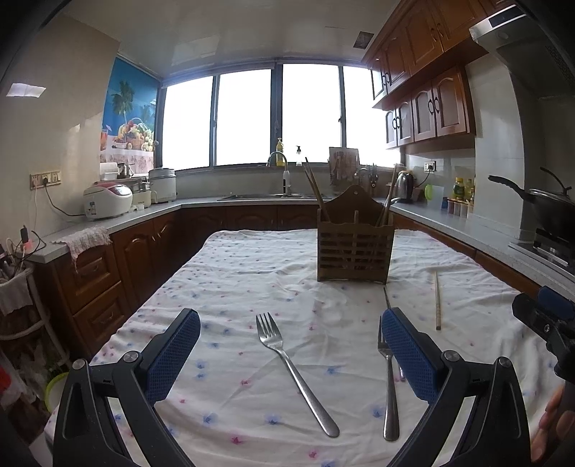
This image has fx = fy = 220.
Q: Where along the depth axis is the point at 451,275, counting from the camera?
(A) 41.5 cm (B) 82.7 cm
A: (A) 41.5 cm
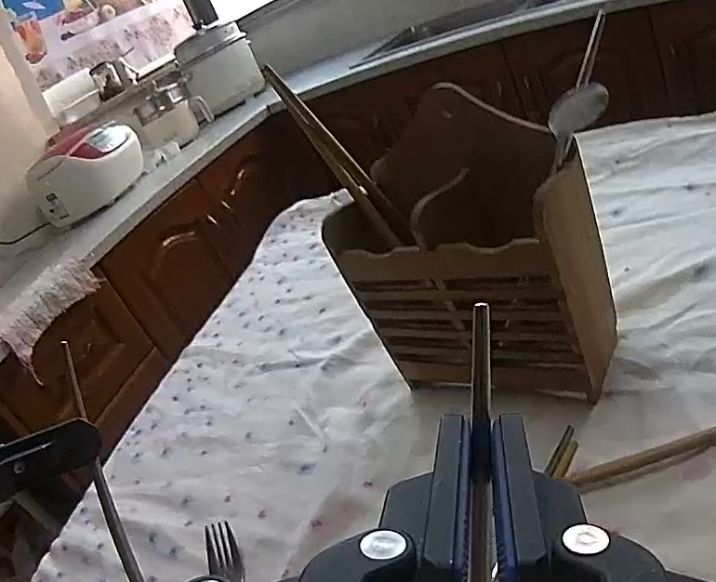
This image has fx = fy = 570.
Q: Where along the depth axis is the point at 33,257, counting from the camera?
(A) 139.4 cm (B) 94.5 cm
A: (A) 139.4 cm
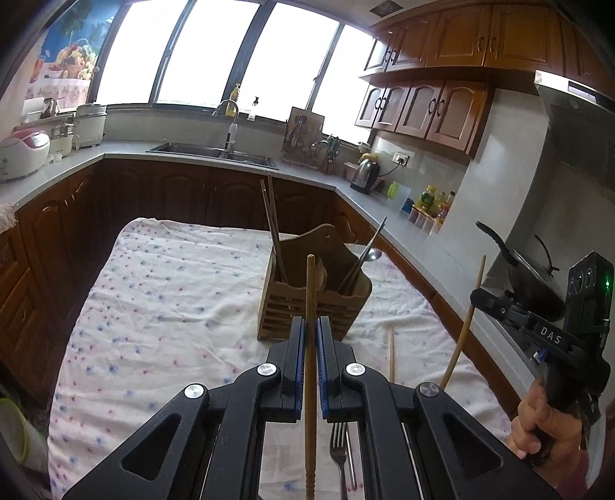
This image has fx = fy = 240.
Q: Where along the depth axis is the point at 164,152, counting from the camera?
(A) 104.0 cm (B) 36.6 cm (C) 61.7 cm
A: (A) 104.0 cm
